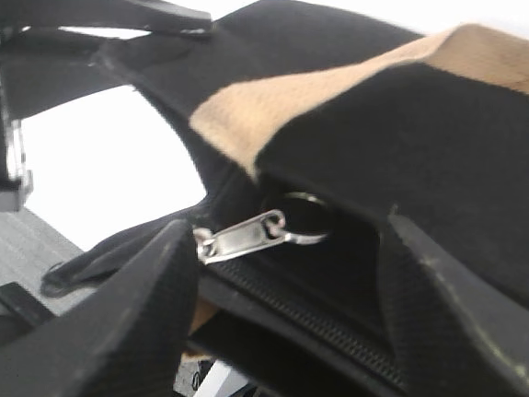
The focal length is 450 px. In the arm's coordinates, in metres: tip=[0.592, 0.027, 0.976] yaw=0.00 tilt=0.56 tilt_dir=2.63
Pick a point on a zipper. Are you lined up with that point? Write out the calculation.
Zipper: at (310, 312)
Where the gripper would land: (319, 233)
Offset right in the picture ≈ 0.002 m
Offset up in the picture ≈ -0.020 m
Picture right, in the arm's axes = (cos(yaw), sin(yaw)) = (cos(0.00), sin(0.00)) = (1.000, 0.000)
Picture up, in the arm's axes = (-sin(yaw), cos(yaw)) = (0.000, 1.000)
Move = offset right × picture right + offset up × picture up = 0.002 × (1.000, 0.000) + (-0.020) × (0.000, 1.000) = (0.002, -0.020) m
Goal = tip + move = (0.592, 0.027) + (0.002, -0.020) = (0.594, 0.007) m
Distance to move = √(0.002² + (-0.020)²) = 0.02010 m
Lined up (within 0.02 m)? 0.02010 ≥ 0.02, so no
